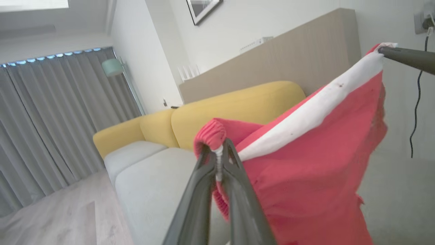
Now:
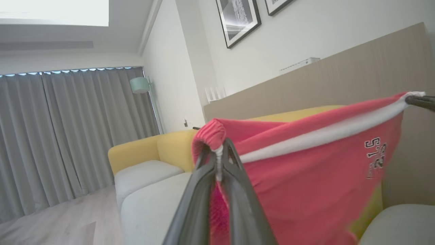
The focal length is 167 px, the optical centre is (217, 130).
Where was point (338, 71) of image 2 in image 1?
[282, 50]
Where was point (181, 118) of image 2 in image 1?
[159, 98]
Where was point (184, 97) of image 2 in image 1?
[159, 77]
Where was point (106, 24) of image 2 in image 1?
[67, 6]
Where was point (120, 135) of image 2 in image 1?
[101, 120]
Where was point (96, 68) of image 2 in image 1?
[63, 54]
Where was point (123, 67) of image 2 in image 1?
[92, 49]
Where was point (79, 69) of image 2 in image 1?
[45, 56]
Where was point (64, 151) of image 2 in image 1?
[47, 143]
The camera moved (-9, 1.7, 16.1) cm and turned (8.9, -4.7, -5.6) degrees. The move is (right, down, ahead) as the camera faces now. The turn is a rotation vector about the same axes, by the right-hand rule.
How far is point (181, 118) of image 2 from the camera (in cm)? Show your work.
In image 1: (159, 98)
Lens distortion: small
Without the rotation = (159, 98) rotated by (-8.9, 4.7, 5.6) degrees = (177, 120)
Disparity in x = 177 - 181 = -4 px, too small to triangulate
Depth by eye ~ 224.5 cm
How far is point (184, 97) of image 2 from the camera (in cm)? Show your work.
In image 1: (159, 77)
Lens distortion: small
Without the rotation = (159, 77) rotated by (-8.9, 4.7, 5.6) degrees = (180, 101)
Disparity in x = 180 - 184 = -4 px, too small to triangulate
Depth by eye ~ 202.2 cm
